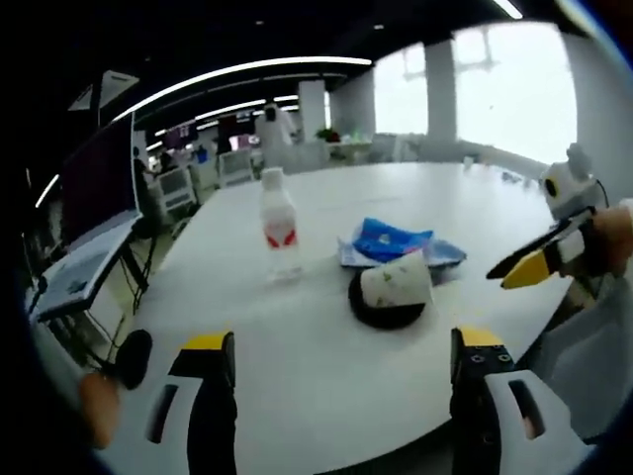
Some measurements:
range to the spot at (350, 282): 1.1 feet.
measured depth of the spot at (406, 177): 3.0 feet.
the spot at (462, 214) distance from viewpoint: 1.8 feet.
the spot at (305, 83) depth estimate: 14.6 feet.
